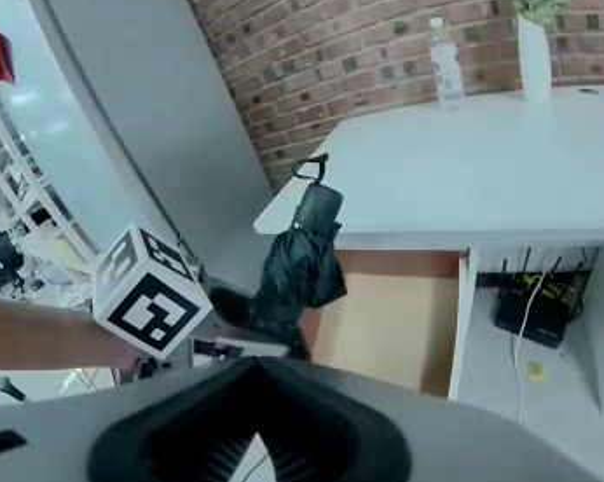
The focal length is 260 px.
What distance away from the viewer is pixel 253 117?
0.926 m

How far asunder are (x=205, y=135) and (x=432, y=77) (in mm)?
686

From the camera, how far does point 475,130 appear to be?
18.31 inches

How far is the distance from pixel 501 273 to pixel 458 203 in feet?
2.578

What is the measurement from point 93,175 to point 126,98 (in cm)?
20.5

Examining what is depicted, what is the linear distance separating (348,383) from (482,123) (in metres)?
0.608

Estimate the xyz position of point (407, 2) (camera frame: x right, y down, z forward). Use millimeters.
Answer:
(303, -618, 536)

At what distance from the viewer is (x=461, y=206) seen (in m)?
0.312

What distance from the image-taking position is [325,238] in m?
0.267

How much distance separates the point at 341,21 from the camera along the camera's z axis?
622 millimetres

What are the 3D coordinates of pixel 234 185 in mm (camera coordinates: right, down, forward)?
(-220, -182, 842)

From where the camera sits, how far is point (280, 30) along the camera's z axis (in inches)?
26.87

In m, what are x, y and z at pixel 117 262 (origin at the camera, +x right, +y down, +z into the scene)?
(-0.140, 0.019, 0.174)

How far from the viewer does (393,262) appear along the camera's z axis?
0.506 metres

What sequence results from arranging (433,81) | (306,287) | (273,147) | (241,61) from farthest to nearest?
(273,147), (241,61), (433,81), (306,287)

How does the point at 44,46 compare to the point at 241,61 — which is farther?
the point at 241,61

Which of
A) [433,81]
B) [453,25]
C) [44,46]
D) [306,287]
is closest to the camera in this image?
[306,287]

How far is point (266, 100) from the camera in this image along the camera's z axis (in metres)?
0.863

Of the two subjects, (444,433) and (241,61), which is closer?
(444,433)

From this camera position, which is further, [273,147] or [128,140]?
[273,147]

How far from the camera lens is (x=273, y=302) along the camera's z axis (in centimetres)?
26.6

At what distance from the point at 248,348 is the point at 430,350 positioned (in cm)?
37.0

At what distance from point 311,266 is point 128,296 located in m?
0.159
